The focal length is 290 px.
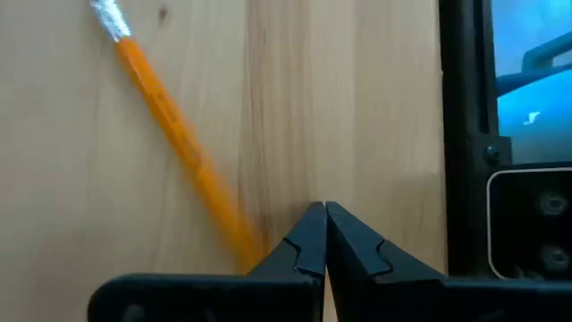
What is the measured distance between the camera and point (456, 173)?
0.431ft

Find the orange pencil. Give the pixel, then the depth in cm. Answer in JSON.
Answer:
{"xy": [179, 142], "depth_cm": 10.1}

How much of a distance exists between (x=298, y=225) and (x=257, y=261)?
3.4 cm

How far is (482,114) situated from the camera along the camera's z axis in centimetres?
13.4

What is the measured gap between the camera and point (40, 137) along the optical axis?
9.1cm

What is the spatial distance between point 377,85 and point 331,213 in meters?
0.070

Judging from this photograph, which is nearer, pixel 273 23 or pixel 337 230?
pixel 337 230

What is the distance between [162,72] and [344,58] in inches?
2.96

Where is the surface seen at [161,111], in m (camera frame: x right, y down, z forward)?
(-0.044, -0.018, 0.100)

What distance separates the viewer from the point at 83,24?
0.324 feet

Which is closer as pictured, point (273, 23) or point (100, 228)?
point (100, 228)

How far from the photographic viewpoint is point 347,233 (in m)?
0.076

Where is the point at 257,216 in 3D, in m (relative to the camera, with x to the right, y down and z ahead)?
(-0.012, 0.019, 0.109)

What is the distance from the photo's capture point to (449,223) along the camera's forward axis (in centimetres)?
13.2

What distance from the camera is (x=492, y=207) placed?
0.113 metres

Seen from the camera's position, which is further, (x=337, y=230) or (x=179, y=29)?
(x=179, y=29)

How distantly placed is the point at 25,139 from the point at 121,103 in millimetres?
30

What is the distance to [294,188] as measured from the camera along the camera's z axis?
11.4 cm
